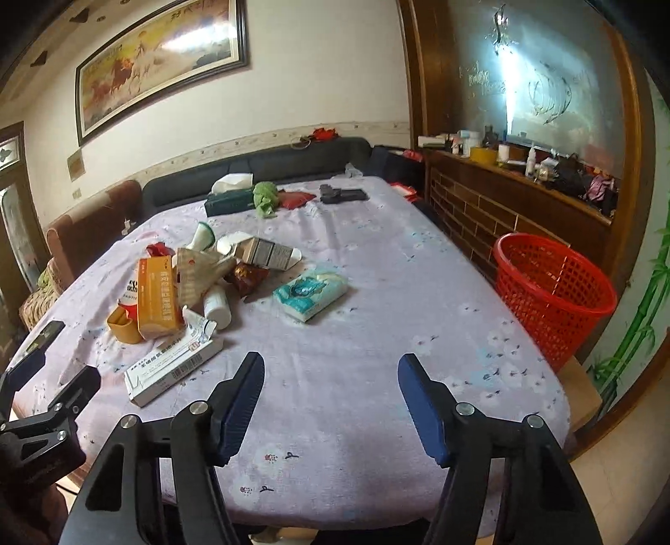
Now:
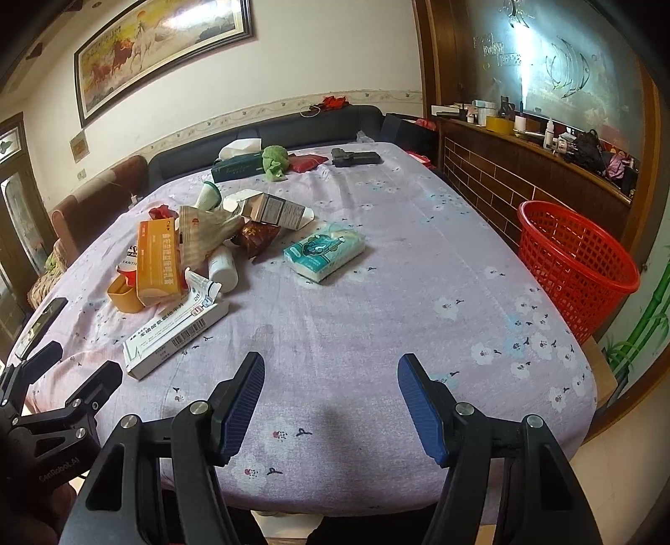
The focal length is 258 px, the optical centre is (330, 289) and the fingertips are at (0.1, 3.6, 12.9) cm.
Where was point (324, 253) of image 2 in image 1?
[309, 295]
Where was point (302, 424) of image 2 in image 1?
[290, 448]
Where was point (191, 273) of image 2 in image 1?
[188, 311]
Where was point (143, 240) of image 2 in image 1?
[142, 277]
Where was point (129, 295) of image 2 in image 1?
[129, 328]
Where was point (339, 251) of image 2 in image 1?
[323, 293]
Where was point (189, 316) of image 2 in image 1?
[187, 351]
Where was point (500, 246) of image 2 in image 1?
[476, 283]
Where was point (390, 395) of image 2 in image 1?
[368, 422]
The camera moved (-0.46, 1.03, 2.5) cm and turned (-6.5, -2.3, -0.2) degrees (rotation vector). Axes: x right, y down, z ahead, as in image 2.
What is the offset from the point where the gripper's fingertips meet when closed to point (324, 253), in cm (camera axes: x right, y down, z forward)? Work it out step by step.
Match in image 1: (309, 295)
Lens distortion: small
Corrected for the turn = (309, 295) rotated by (6.5, 2.3, 0.2) degrees = (319, 266)
Parallax in y = 266 − 253 = 13 px
Pixels from centre = 266 − 289 = -23 px
Depth = (focal length × move down − pixels from centre × move ahead) / parallax = (258 × 1.03 − (-23) × 2.5) / 13 = (265.74 − (-57.5)) / 13 = 323.24 / 13 = 24.9 cm
Right of the camera = (x − centre x) × depth / focal length = (324 − 330) × 24.9 / 258 = -0.6 cm
Down from the camera = (y − centre y) × depth / focal length = (253 − 289) × 24.9 / 258 = -3.5 cm
From the fingertips = (right, down, depth) − fingertips = (-0.6, -3.5, 24.9) − (0.1, 3.6, 12.9) = (-0.7, -7.1, 12.0) cm
Between the fingers? no
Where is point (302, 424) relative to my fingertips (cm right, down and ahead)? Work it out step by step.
Match in image 1: (290, 448)
Lens distortion: too large to triangulate
Depth by eye ≈ 14.6 cm
Right of the camera ≈ -1.8 cm
Down from the camera ≈ 8.4 cm
From the fingertips = (right, down, depth) − fingertips = (-1.8, 8.4, 14.6) − (0.1, 3.6, 12.9) = (-1.9, 4.8, 1.7) cm
Between the fingers? no
